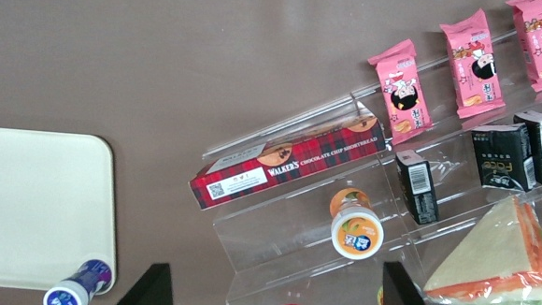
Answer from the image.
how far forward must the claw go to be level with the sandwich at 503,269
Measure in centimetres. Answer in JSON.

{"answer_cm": 16}

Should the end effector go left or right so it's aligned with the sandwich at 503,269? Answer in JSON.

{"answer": "right"}

